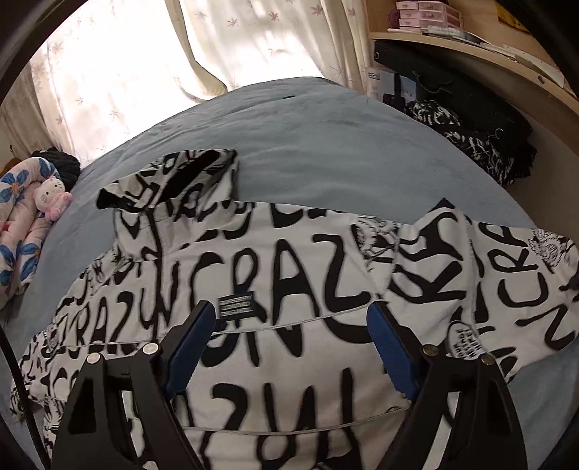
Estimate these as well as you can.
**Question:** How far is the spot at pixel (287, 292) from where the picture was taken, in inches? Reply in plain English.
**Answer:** From the lens, the spot at pixel (287, 292) is about 9.0 in away.

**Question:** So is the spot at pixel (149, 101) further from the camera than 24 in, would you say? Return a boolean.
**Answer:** true

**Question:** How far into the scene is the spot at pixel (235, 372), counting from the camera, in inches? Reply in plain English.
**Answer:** Along the camera's viewing axis, the spot at pixel (235, 372) is 7.2 in out.

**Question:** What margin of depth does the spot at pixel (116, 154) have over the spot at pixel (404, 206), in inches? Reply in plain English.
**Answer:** The depth offset of the spot at pixel (116, 154) relative to the spot at pixel (404, 206) is 18.3 in.

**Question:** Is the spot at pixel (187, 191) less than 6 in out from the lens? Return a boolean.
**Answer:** false

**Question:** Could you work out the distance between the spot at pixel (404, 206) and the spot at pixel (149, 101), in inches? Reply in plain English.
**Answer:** In the real scene, the spot at pixel (404, 206) and the spot at pixel (149, 101) are separated by 47.0 in, point to point.

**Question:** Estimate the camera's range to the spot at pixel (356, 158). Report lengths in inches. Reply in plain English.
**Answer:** The z-distance from the camera to the spot at pixel (356, 158) is 13.8 in.

